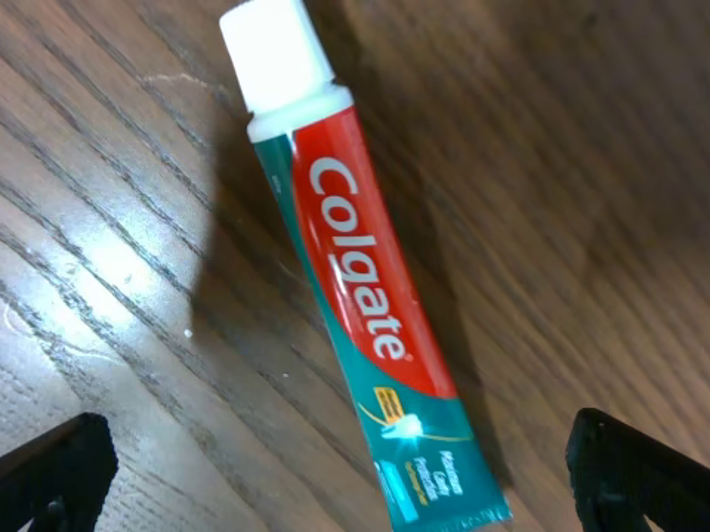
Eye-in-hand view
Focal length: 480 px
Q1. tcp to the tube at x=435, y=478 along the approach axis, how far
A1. About 0.018 m.

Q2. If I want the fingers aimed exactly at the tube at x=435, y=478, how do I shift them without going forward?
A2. Right: 0.029 m, then down: 0.033 m.

